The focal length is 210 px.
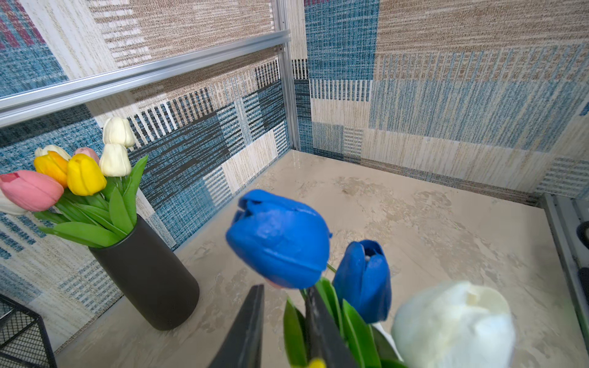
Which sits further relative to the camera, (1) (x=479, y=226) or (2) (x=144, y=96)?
(1) (x=479, y=226)

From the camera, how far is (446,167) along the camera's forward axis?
1.998 feet

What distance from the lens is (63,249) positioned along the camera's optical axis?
386 mm

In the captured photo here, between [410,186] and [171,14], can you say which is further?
[410,186]

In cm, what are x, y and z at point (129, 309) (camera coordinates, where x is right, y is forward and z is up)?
(-32.2, 43.6, -26.0)

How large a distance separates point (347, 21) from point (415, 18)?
6.53 inches

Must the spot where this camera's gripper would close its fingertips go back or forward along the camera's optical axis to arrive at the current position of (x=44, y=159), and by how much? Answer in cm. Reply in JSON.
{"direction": "forward", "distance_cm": 14.5}

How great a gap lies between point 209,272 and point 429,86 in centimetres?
69.4

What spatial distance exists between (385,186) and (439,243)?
0.654ft

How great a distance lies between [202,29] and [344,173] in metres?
0.543

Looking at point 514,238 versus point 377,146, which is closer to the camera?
point 514,238

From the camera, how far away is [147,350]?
37.2cm

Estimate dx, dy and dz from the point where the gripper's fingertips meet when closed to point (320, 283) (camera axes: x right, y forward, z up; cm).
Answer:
(1.8, -0.1, 0.7)

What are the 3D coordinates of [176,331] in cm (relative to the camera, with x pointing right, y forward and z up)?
(-20.0, 39.0, -27.1)

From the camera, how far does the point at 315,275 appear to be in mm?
67

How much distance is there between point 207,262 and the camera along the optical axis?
49.6cm

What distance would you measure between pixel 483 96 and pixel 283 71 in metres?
0.568

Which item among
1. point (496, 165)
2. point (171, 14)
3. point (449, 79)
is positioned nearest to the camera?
point (171, 14)

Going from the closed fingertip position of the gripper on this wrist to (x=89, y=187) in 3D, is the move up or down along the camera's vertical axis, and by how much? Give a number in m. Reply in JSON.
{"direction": "up", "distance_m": 0.040}

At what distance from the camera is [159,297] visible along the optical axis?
346 mm

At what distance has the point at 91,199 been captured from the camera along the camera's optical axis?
270 mm

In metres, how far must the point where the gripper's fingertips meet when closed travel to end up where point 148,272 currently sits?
0.324

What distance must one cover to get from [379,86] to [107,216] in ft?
2.229

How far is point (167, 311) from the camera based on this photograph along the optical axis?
0.364 meters

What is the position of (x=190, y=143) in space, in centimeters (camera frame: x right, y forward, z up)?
(-24.1, 54.1, 8.5)

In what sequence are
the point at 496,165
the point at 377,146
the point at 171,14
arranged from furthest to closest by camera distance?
the point at 377,146 → the point at 496,165 → the point at 171,14

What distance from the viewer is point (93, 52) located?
351 mm
